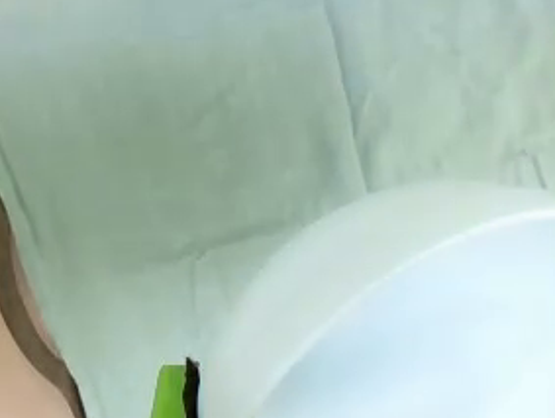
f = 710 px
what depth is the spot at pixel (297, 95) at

0.374 m.

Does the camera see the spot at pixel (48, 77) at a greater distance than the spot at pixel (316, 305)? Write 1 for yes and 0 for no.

1

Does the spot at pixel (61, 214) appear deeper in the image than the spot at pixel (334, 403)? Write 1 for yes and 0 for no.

1

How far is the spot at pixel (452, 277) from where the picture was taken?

0.162 m.

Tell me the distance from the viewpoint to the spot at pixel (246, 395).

0.119 m.

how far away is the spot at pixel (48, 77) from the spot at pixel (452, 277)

0.247 m.

